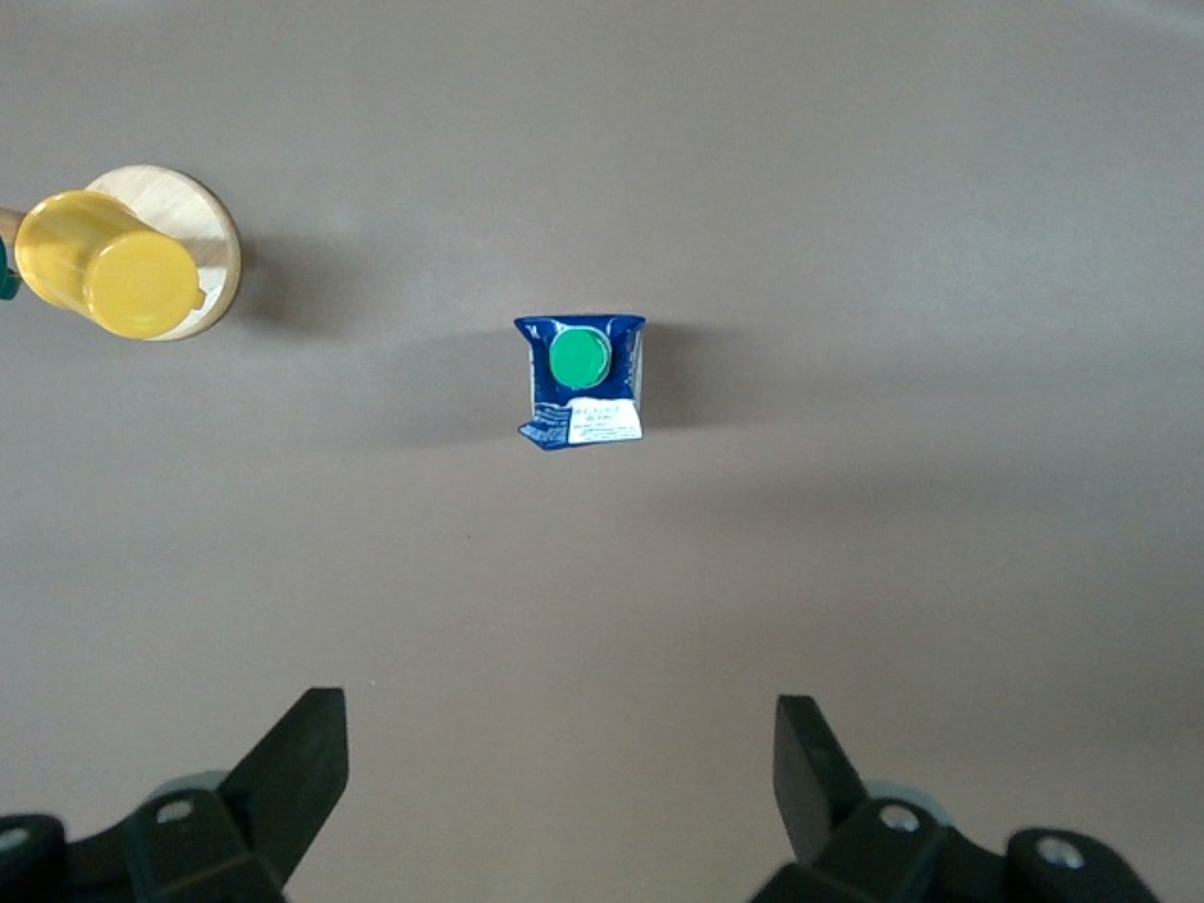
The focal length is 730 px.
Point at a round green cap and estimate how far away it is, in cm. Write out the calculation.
Pixel: (584, 377)
Endpoints: (580, 326), (580, 390)
Apparent size = 390 - 326 = 64 px
Actual size ≈ 3.4 cm
Depth = focal length · actual size / apparent size = 730 · 3.4 / 64 = 38.8 cm
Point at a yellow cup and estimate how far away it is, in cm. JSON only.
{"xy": [104, 264], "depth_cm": 40.6}
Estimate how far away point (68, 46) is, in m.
0.539
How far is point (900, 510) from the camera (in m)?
0.598
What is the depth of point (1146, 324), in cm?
57.3
